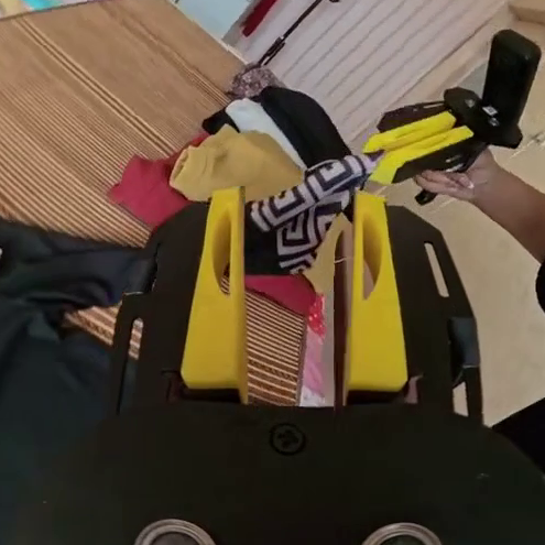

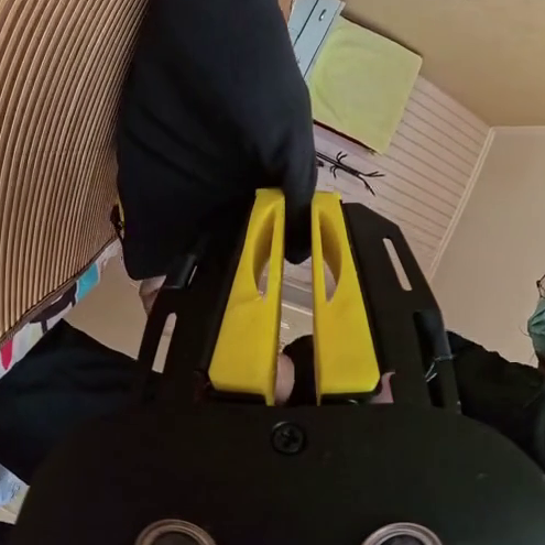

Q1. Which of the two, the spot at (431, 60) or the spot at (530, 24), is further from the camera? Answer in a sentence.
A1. The more distant is the spot at (431, 60).

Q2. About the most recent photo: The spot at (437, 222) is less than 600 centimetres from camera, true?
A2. yes

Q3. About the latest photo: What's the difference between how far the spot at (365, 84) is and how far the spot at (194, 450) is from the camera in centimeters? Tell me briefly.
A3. About 219.4 centimetres.

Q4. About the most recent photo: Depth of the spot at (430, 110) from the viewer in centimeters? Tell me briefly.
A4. Maybe 266.0 centimetres.

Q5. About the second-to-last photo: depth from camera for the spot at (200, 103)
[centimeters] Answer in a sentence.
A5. I'd estimate 65.2 centimetres.

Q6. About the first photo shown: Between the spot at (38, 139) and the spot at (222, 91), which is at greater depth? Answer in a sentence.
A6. The farther one is the spot at (222, 91).

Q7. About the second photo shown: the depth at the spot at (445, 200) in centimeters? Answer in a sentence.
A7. It's about 309.8 centimetres away.

